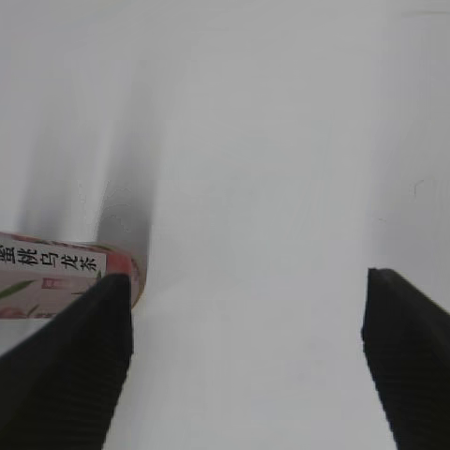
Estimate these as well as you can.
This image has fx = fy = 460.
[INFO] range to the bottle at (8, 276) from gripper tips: 228 mm.
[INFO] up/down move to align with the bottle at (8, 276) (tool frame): 85 mm down.
